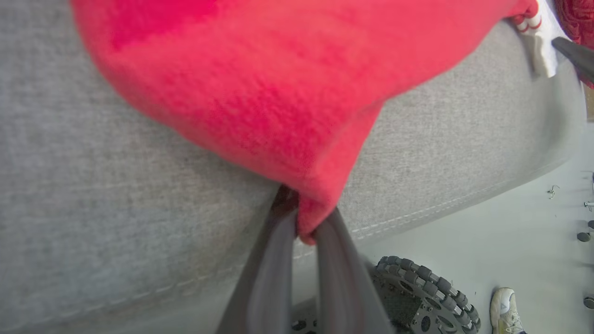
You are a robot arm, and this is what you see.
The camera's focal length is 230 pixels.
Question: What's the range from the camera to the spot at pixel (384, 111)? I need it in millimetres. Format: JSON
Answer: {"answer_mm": 108}

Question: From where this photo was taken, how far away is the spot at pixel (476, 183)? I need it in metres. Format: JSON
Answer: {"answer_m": 0.168}

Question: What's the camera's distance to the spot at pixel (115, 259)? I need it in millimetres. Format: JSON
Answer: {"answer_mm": 67}

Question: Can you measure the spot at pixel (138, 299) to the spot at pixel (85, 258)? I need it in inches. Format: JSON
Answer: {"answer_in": 0.9}

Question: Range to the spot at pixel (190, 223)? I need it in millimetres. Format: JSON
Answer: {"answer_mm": 75}

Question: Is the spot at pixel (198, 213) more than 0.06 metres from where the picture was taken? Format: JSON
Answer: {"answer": true}

